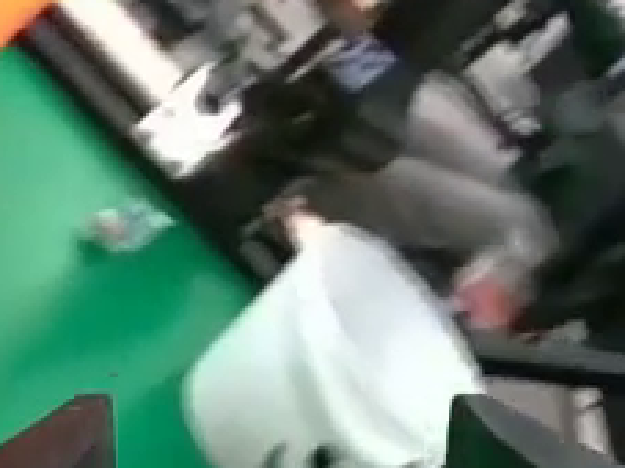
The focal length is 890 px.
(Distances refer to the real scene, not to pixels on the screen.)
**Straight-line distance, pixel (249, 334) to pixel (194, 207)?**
18.3cm

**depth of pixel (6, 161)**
52.7cm

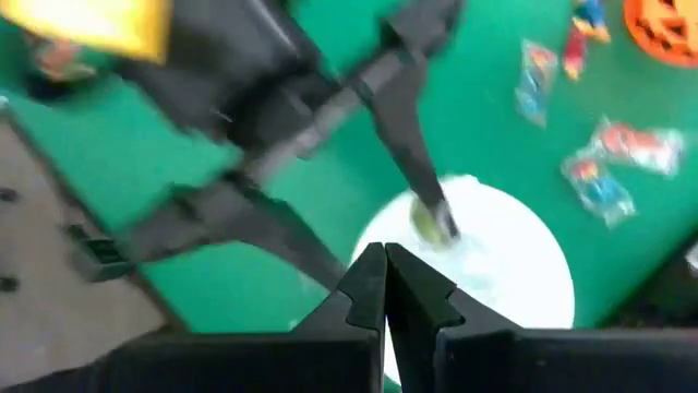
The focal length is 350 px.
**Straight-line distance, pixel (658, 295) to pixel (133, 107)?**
58.6cm

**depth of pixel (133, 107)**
45.5cm

